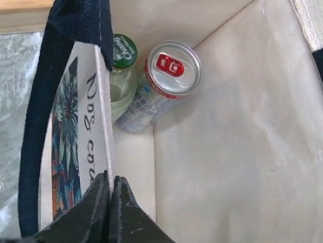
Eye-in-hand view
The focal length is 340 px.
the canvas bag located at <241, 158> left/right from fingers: 3.9 in right
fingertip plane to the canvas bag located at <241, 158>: 3.6 in
